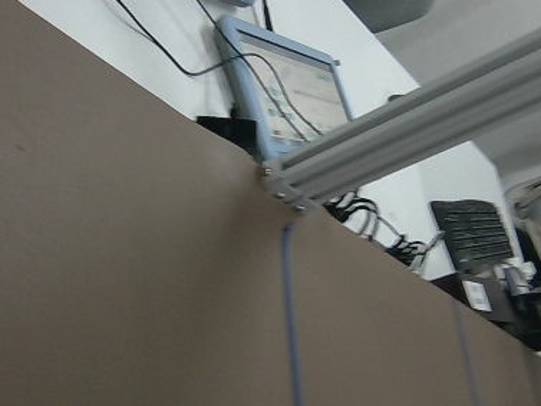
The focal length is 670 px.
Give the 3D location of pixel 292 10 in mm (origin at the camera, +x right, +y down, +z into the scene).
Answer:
(36, -326, 1142)

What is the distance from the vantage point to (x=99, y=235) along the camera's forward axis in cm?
45.5

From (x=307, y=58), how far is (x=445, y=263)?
1.640 ft

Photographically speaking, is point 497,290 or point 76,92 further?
point 497,290

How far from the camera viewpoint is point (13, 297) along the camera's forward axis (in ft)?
1.261

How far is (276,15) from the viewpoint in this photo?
3.570ft

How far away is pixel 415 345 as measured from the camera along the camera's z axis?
0.796 meters

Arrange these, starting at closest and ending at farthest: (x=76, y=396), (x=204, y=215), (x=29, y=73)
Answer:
(x=76, y=396) → (x=29, y=73) → (x=204, y=215)

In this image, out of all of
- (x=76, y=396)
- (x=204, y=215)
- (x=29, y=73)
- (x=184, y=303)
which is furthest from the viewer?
(x=204, y=215)

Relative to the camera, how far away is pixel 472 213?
1.499 m

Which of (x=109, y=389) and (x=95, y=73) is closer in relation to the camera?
(x=109, y=389)

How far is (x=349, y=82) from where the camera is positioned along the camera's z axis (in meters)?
1.239

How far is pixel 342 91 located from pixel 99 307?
753 mm

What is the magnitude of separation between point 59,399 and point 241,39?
2.017ft

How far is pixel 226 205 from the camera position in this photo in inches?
23.14

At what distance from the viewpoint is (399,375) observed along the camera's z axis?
0.734 meters

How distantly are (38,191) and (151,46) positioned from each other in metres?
0.386

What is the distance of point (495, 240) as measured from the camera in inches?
61.55

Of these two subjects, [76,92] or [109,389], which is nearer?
[109,389]

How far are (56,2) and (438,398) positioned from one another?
2.008 ft

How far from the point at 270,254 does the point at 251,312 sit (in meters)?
0.072

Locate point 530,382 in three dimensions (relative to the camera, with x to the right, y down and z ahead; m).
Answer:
(0.424, 0.293, 1.086)

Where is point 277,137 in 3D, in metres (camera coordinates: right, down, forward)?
(0.009, -0.086, 0.870)
